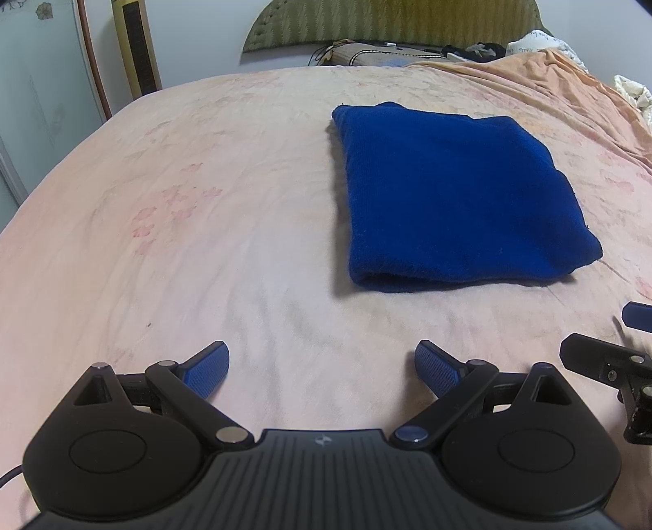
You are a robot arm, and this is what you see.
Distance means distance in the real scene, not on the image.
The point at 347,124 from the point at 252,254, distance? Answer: 14.6 cm
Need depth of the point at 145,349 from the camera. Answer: 15.6 cm
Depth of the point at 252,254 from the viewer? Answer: 20.5 cm
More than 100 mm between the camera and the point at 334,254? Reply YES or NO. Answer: YES
